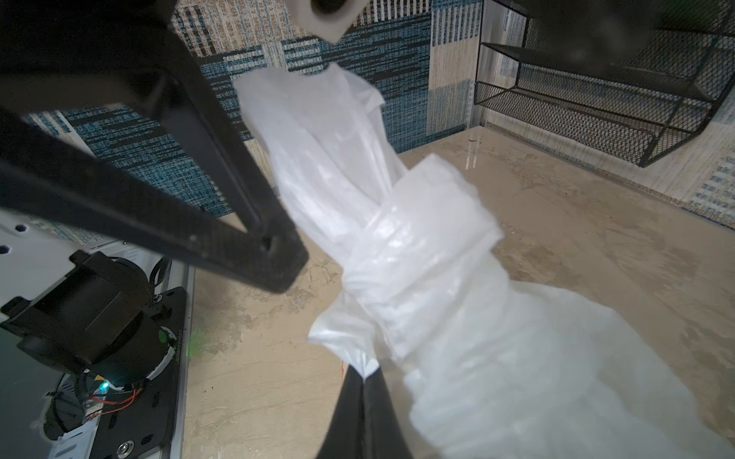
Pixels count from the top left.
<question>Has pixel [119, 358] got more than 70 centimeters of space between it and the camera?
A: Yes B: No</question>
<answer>B</answer>
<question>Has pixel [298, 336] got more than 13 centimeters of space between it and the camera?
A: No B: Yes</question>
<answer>B</answer>
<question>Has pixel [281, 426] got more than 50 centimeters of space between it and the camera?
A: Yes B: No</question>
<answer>B</answer>
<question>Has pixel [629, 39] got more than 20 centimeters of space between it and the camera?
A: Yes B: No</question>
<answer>A</answer>
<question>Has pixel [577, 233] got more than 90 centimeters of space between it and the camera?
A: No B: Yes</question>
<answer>A</answer>
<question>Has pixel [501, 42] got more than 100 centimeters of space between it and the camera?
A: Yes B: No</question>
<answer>B</answer>
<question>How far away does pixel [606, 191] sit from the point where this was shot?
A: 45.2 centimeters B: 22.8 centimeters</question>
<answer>A</answer>
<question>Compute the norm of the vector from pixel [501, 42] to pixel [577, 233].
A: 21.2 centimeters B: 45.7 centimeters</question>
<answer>B</answer>
